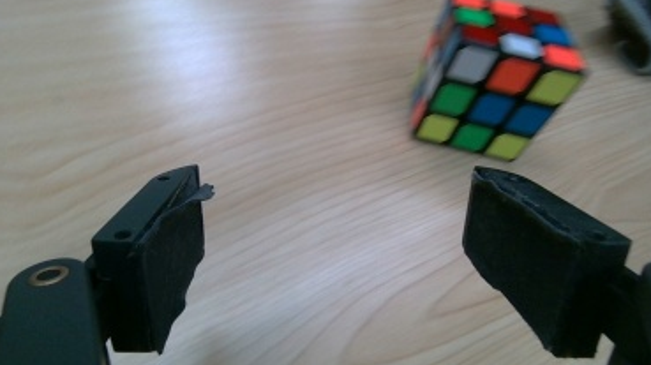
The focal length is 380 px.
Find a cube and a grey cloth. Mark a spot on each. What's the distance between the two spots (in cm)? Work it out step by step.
Cube: at (503, 67), depth ≈ 16.8 cm
Grey cloth: at (637, 2), depth ≈ 27.6 cm
Offset in the image plane ≈ 17.5 cm
Depth offset = 27.6 - 16.8 = 10.8 cm
Total distance = √(offset in the image plane² + depth offset²) = √(17.5² + 10.8²) = 20.6 cm
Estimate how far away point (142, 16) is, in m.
0.247
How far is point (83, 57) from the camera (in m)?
0.213
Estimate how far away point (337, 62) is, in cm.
24.3
